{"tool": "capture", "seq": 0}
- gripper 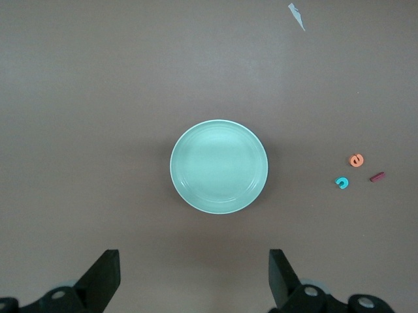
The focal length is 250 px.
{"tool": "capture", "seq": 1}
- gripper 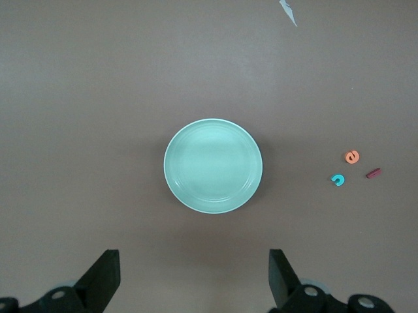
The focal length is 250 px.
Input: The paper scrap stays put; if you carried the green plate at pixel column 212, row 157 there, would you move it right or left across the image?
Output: right
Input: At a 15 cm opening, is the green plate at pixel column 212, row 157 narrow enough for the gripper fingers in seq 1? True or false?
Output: false
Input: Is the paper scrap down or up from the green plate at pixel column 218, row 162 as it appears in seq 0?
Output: up
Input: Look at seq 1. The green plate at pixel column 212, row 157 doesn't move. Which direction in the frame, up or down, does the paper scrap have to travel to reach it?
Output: down
